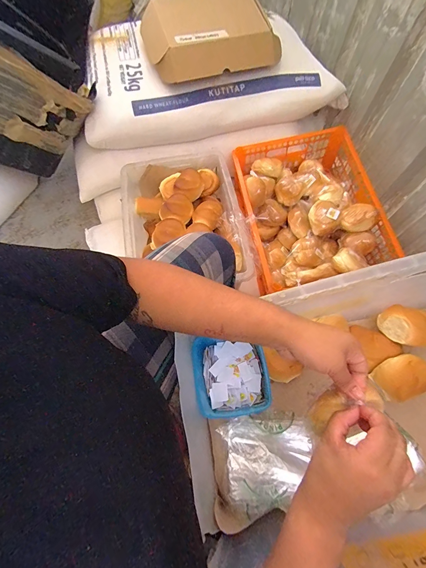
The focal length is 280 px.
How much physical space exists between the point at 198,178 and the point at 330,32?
1.982ft

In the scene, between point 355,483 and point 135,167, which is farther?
point 135,167

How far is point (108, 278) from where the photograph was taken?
294mm

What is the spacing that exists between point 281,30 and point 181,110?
1.208 ft

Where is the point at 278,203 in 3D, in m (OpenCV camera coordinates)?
(0.184, -0.226, 0.772)

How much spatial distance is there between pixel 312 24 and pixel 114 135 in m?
0.737

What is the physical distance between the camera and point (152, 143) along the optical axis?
0.782 m

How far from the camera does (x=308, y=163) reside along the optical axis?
31.79 inches

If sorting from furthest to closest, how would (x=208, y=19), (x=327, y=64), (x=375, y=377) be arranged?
(x=327, y=64)
(x=208, y=19)
(x=375, y=377)

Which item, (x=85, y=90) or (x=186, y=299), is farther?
(x=85, y=90)

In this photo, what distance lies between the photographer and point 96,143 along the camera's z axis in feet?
2.429

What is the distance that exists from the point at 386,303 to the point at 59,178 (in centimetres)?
114.8

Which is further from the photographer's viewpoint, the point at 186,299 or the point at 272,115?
the point at 272,115

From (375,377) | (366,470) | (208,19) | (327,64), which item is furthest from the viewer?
(327,64)

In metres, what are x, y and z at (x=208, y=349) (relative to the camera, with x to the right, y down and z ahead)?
(-0.008, 0.117, 0.488)

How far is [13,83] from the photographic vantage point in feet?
1.909

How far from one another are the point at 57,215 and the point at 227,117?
69.1 centimetres

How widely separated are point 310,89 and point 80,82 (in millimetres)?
609

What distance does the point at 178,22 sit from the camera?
681 millimetres

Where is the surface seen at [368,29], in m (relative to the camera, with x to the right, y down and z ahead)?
(0.379, -0.621, 0.670)

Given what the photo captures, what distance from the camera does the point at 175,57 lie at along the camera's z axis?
67.0cm

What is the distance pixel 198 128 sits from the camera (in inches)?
30.39

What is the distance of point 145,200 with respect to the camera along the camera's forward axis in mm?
736
